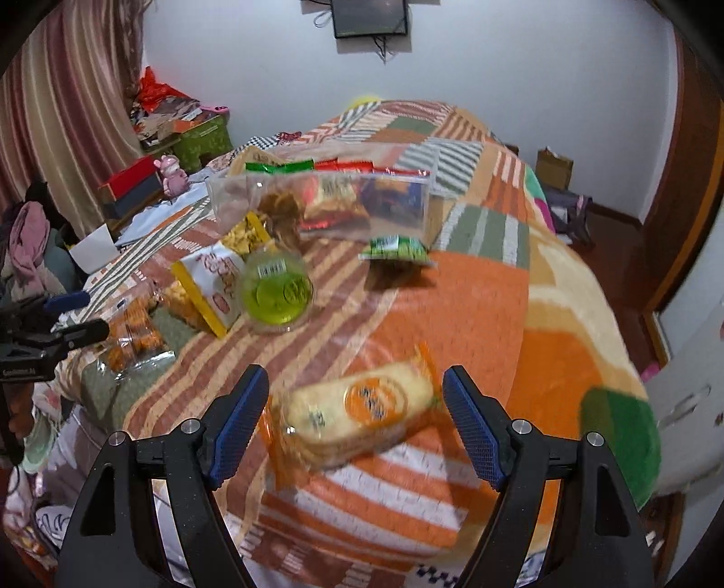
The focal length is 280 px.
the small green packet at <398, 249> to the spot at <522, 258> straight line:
5.2 inches
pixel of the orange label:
<362, 407>
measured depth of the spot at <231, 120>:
59.4 inches
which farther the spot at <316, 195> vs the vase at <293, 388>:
Can't see any vase
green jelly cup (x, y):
<275, 293>
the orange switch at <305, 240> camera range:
No orange switch in view
